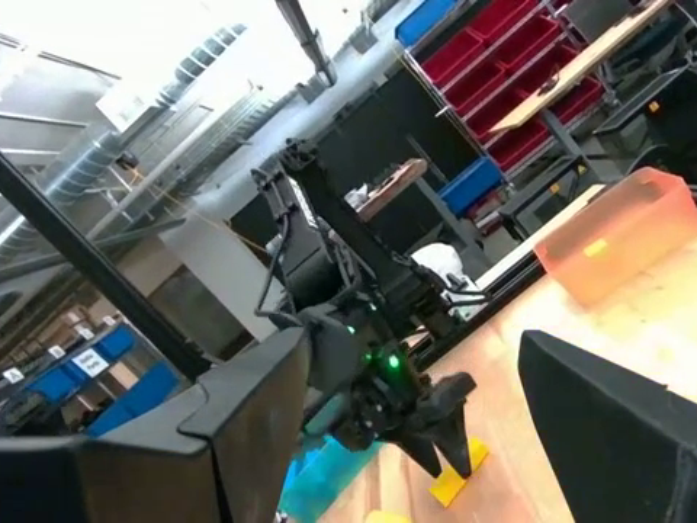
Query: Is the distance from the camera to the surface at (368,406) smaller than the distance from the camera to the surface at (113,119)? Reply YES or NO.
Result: YES
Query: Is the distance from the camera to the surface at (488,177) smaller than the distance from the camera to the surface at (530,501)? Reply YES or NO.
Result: NO
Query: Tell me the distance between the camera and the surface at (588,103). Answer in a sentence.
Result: The surface at (588,103) appears at a camera distance of 3.96 m.
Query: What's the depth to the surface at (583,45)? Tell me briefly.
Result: The camera depth at the surface at (583,45) is 3.75 m.
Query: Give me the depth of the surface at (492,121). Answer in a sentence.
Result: Looking through the camera, the surface at (492,121) is about 4.09 m away.
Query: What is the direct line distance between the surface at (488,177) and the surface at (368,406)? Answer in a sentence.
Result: The straight-line distance between the surface at (488,177) and the surface at (368,406) is 3.73 m.
